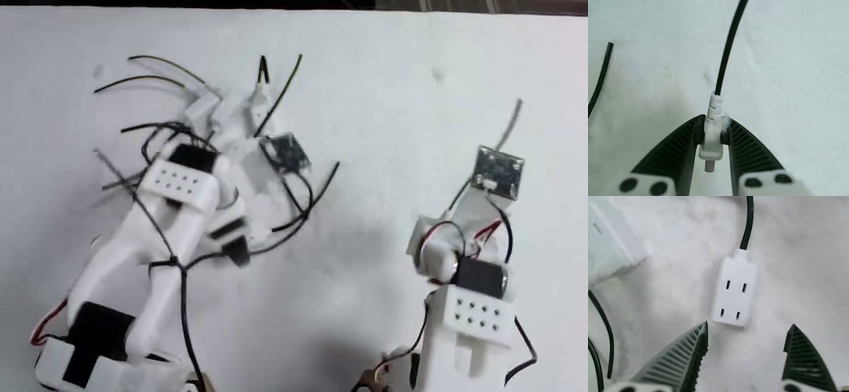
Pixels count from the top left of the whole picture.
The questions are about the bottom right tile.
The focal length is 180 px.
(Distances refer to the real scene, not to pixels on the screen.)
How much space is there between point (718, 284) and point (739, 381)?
0.337 feet

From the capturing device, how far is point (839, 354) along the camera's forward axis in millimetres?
166

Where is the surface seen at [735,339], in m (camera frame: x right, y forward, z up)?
(0.015, 0.169, -0.041)

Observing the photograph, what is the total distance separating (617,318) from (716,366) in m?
0.103

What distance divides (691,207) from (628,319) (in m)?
0.113

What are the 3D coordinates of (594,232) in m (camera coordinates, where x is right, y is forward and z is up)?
(-0.083, 0.123, 0.042)

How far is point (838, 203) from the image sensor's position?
0.129m

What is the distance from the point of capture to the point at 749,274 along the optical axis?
14.6cm

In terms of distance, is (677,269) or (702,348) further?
(677,269)

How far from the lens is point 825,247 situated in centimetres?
13.8

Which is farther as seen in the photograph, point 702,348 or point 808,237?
point 808,237

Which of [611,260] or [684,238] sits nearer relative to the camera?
[611,260]

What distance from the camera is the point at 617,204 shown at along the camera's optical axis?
0.139 metres

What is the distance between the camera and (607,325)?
0.529 feet

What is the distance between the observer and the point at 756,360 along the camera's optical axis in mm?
174

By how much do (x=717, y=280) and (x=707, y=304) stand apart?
0.023m

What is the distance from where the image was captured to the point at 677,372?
0.085m
